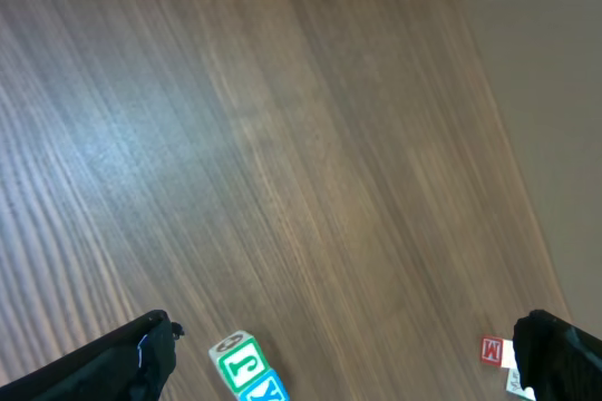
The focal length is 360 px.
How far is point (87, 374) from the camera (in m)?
0.065
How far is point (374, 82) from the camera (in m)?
0.401
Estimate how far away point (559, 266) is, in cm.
53.9
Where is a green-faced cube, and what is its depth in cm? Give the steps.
Pixel: (236, 357)
Edges: (225, 338), (254, 380)
Size in the image = sqrt((254 - 225)**2 + (380 - 338)**2) = 51 px
Physical size ~ 3.8 cm
Distance from the camera = focal length * physical size / size in the image = 360 * 3.8 / 51 = 26.8 cm
